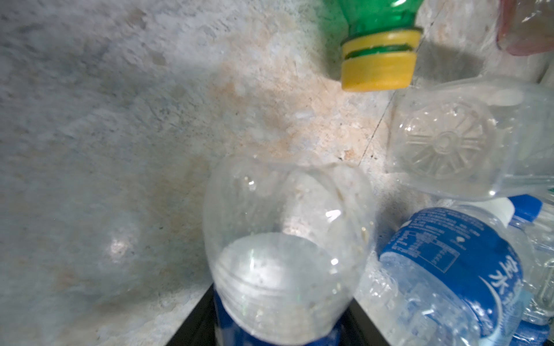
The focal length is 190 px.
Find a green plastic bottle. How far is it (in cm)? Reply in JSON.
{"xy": [379, 45], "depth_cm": 7.8}
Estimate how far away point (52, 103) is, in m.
0.07
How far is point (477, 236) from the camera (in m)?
0.12
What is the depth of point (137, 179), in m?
0.08
